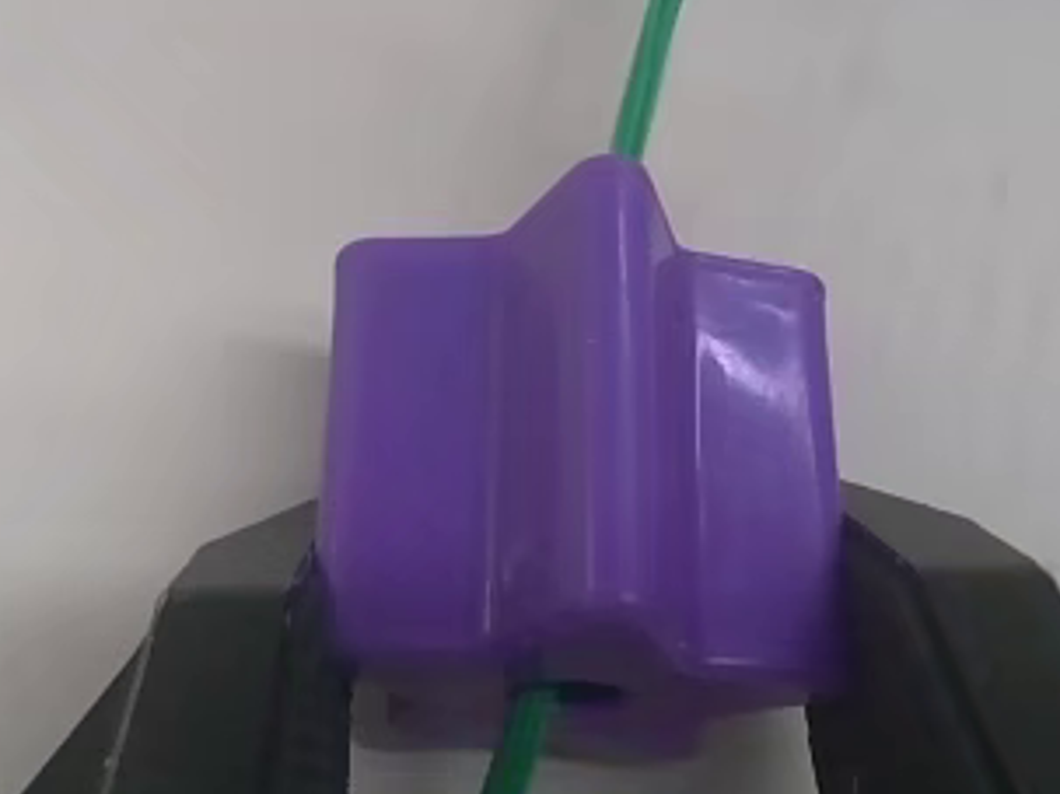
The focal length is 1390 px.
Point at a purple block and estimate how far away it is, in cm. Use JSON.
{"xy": [575, 438], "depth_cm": 7.9}
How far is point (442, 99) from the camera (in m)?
0.117
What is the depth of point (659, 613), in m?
0.076
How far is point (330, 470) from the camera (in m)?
0.086
